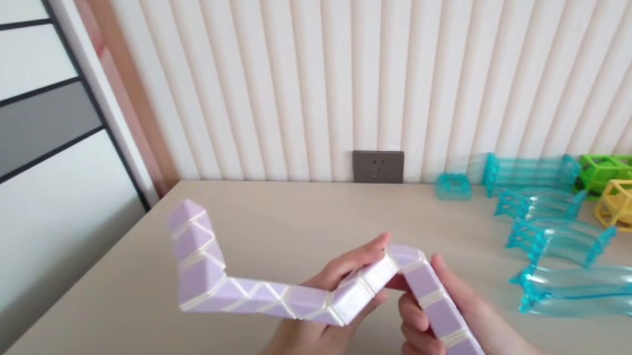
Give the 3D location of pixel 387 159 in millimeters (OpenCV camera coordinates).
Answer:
(124, -39, 606)

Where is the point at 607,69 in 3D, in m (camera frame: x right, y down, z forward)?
(0.410, -0.189, 0.395)

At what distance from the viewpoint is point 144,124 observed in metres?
0.643

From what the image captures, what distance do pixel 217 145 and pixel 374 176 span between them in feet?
0.920

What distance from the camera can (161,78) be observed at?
555mm

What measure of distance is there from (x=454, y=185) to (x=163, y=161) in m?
0.522

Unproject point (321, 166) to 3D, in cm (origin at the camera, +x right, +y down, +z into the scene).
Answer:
(1.3, -2.7, 65.2)

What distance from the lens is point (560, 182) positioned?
1.885 feet

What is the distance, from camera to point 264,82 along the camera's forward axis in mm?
524

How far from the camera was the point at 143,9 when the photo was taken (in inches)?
18.01

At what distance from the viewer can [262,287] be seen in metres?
0.301

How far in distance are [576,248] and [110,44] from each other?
2.391 ft

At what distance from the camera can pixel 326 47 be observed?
0.455 metres

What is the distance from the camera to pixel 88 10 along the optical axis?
0.477 meters

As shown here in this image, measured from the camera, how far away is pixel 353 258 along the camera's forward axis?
0.332 meters
